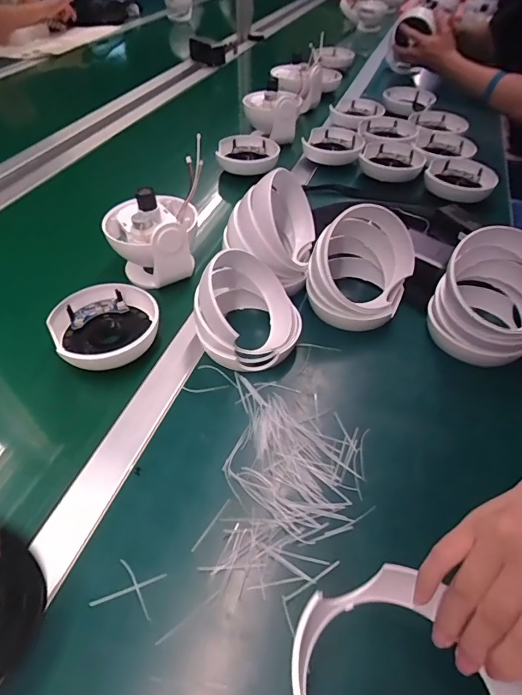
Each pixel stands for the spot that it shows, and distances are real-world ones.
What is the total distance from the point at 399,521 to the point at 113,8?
211.7 cm

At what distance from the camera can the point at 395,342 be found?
19.53 inches

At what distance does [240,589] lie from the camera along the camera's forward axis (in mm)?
318

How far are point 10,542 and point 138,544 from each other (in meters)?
0.094

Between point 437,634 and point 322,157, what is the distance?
0.762 metres

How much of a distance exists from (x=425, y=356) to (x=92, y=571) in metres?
0.389

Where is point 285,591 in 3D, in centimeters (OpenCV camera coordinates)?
(1.8, 18.1, 31.6)

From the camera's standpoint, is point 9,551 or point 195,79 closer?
point 9,551

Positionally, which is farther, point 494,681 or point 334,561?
point 334,561

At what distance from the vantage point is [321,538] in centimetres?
34.4

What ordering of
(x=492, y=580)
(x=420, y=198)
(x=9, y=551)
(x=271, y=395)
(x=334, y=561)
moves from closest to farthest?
1. (x=492, y=580)
2. (x=9, y=551)
3. (x=334, y=561)
4. (x=271, y=395)
5. (x=420, y=198)

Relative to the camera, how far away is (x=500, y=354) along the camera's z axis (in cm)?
46.7

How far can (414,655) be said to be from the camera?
28.1 cm

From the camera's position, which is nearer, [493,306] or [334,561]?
[334,561]

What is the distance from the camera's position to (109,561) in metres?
0.326

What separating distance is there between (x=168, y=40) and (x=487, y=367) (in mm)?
2061

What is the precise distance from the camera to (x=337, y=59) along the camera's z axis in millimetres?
1335

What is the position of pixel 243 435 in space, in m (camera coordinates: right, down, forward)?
(-0.017, 0.084, 0.409)

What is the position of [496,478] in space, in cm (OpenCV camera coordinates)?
(20.8, 11.6, 37.7)

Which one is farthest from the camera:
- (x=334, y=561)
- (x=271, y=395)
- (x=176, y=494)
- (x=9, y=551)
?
(x=271, y=395)

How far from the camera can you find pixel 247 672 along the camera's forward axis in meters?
0.284

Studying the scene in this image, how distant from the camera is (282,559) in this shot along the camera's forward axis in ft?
1.089

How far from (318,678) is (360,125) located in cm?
95.0
